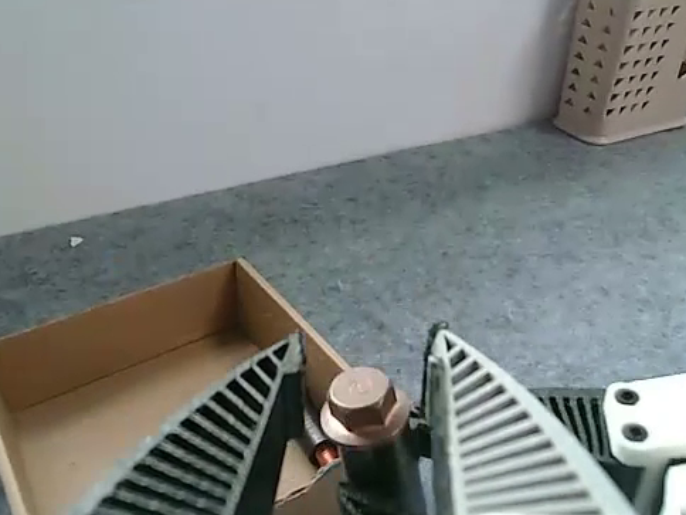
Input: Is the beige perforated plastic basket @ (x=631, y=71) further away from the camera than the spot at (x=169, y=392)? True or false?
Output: True
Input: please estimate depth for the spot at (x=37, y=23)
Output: Around 414mm
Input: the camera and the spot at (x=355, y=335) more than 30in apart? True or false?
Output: False
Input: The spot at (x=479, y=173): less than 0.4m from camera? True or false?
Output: False
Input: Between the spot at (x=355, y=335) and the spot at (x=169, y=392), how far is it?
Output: Around 117mm
